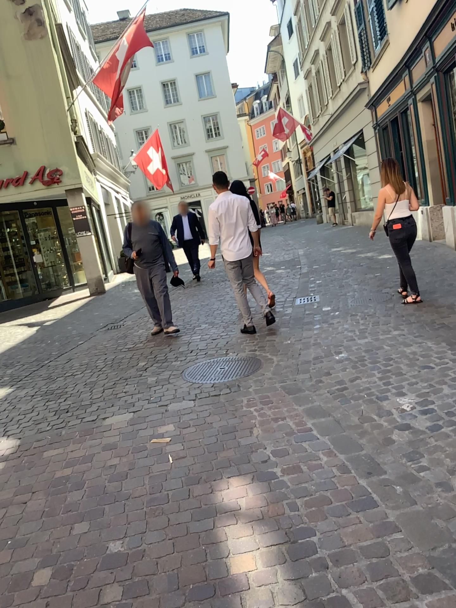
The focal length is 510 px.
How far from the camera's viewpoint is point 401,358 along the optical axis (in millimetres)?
3902

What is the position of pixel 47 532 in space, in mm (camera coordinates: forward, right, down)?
(2395, -853, 1081)

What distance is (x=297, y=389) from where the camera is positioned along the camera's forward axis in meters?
3.74

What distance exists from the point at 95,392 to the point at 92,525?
2.08 meters

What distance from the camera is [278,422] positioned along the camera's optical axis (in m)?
3.21

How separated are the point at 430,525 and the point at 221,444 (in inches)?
51.0

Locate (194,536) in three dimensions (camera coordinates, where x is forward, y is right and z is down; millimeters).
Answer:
(2174, -146, 1001)

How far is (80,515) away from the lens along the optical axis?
2486 millimetres

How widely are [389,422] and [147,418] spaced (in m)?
1.64

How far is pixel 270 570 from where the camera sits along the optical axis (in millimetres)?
1903

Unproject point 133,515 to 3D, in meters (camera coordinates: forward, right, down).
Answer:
(2.41, -0.45, 1.01)

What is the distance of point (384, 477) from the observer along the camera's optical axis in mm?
2416

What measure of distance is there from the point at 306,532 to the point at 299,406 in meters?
1.37

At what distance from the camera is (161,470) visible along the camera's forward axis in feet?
9.21

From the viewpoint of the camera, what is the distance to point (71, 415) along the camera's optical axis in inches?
154

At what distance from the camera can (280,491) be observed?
2420mm
